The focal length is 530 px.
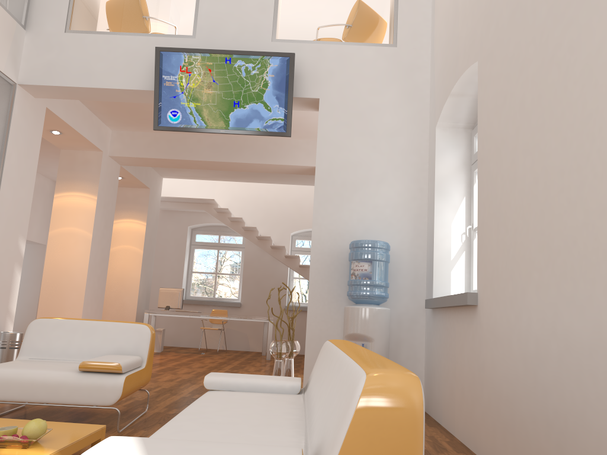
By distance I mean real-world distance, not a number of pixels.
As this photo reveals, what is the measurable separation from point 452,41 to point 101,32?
361cm

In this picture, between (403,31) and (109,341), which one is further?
(403,31)

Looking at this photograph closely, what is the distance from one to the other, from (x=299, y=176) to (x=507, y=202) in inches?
281

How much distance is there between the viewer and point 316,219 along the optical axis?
5158 mm

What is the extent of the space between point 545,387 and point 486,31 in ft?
7.74

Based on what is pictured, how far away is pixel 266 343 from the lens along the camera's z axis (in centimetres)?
1031

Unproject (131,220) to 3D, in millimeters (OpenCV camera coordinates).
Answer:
(-3195, -138, 9788)

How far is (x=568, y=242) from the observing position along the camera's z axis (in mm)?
2206

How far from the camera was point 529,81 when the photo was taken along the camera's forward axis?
2724 mm

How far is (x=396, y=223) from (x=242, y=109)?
6.21 ft

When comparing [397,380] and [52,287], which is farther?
[52,287]

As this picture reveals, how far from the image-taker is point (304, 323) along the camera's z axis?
11291 mm

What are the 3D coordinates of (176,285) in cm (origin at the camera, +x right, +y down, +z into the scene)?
(-278, 128, 1148)

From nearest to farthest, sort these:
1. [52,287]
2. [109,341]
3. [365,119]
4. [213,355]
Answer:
[109,341], [365,119], [52,287], [213,355]

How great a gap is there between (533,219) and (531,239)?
0.32ft

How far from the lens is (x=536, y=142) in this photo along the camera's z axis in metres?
2.59

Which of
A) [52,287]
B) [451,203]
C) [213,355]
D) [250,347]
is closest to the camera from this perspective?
[451,203]

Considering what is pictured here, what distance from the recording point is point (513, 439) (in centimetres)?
268

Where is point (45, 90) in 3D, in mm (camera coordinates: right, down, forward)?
(-2746, -1460, 5591)

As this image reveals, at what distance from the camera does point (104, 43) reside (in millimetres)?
5533

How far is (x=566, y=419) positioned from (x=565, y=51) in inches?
62.0

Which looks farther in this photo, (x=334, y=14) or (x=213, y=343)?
(x=213, y=343)

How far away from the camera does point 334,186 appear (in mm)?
5214
